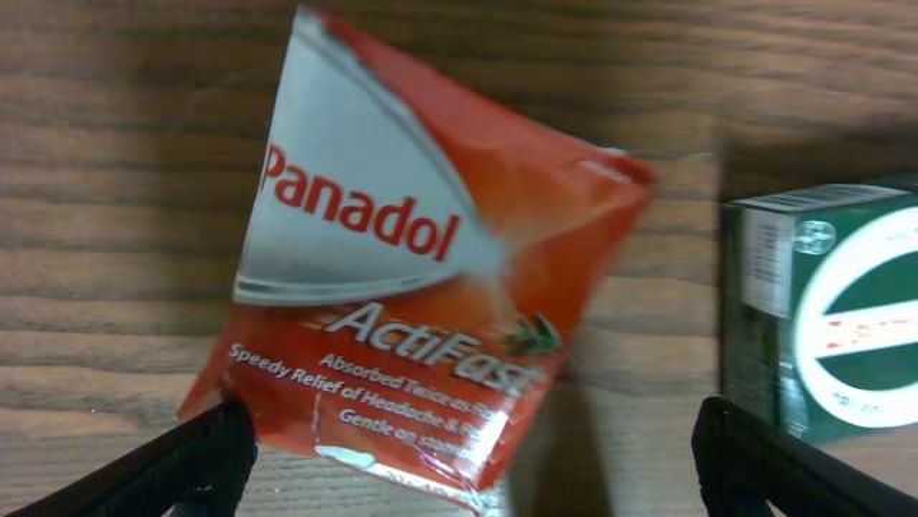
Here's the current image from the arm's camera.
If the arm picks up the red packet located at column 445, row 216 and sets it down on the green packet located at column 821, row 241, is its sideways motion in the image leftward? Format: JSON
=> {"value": "no"}
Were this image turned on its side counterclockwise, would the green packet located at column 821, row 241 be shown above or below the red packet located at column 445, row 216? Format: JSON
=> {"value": "above"}
